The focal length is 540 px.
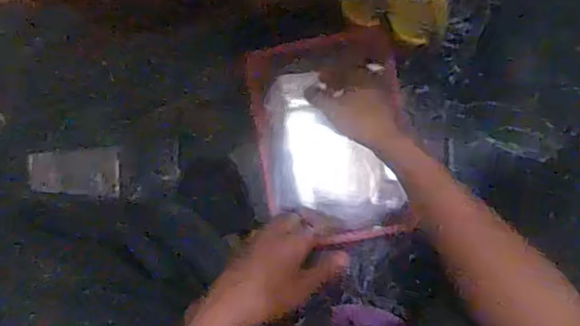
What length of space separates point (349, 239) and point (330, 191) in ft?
0.224

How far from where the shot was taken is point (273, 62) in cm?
73.3

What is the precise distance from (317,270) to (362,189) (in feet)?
0.934

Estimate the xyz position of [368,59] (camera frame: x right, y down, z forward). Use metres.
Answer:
(0.108, -0.142, 0.742)

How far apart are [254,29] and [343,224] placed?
283 mm

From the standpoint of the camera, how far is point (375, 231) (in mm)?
721

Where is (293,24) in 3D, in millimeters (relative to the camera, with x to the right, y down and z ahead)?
(5, -184, 721)

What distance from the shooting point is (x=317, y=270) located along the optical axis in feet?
1.504

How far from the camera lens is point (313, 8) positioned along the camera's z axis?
721 millimetres

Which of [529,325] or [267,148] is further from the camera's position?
[267,148]

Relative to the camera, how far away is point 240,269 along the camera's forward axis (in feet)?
1.420

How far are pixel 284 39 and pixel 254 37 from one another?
0.042 metres

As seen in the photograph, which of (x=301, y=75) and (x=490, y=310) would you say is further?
(x=301, y=75)

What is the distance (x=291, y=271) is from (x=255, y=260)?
0.031m

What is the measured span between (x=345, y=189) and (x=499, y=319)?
0.316 meters

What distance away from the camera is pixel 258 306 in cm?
42.1

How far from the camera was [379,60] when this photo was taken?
2.431 feet

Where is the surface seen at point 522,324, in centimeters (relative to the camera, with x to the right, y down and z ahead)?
(18.2, 12.7, 42.5)

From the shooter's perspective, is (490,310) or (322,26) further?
(322,26)

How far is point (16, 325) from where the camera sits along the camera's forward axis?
0.949 metres

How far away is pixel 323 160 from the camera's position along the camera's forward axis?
2.401 feet
